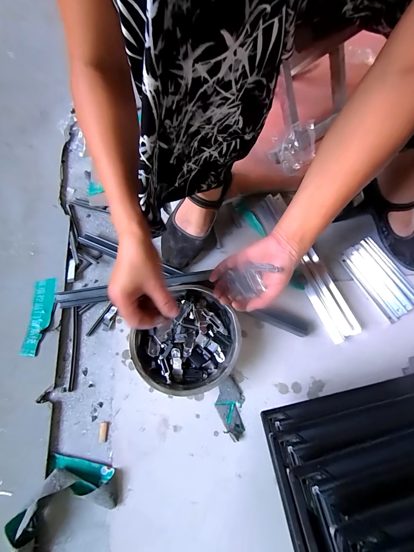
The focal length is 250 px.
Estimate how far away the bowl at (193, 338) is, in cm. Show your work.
Edge pixels: (128, 340), (241, 340)
Real size ≈ 20.1 cm
Size in the image = 241 − 128 = 113 px
Distance from the camera = focal length × real size / size in the image = 250 × 20.1 / 113 = 44.5 cm
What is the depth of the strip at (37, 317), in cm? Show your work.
Edge pixels: (48, 278), (30, 357)
Real size ≈ 15.2 cm
Size in the image = √((48 − 30)² + (357 − 278)²) = 81 px
Distance from the camera = focal length × real size / size in the image = 250 × 15.2 / 81 = 46.9 cm
